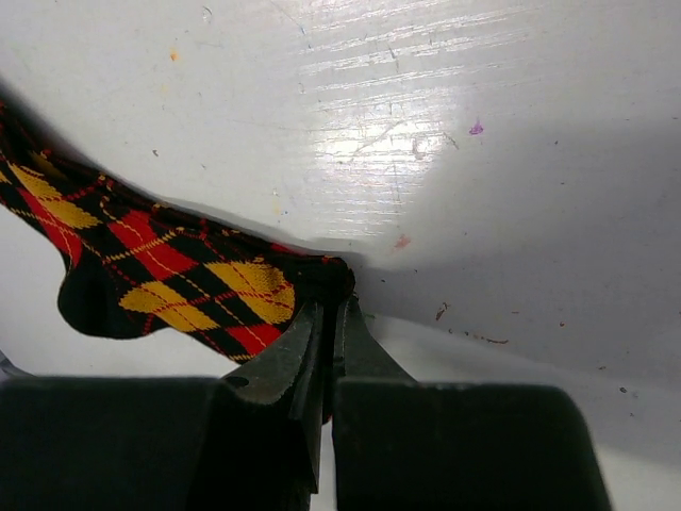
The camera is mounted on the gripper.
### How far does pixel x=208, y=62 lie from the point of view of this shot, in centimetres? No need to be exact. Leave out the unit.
13

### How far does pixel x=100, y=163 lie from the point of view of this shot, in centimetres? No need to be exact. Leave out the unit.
19

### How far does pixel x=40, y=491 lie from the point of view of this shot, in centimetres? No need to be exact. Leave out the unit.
3

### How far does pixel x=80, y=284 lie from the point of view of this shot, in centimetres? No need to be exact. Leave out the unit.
22

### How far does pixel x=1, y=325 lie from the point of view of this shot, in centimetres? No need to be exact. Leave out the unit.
46

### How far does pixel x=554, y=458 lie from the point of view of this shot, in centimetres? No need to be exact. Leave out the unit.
3

